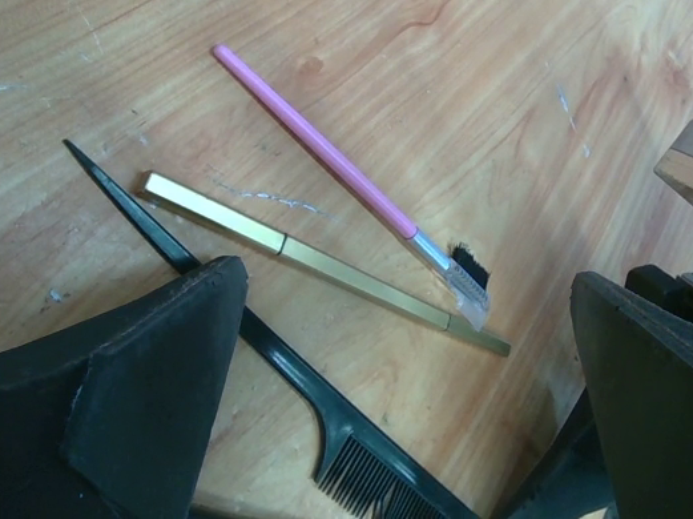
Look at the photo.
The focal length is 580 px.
**Question:** Turn this photo 90° to the right: does the comb at (367, 475) end up below or above the pink-handled brush at (474, 300)?
[A] below [B] above
**Answer:** B

**Question:** In a horizontally mirrored copy of this shot, the comb at (367, 475) sits on which side of the pink-handled brush at (474, 300), left or right?
[A] right [B] left
**Answer:** A

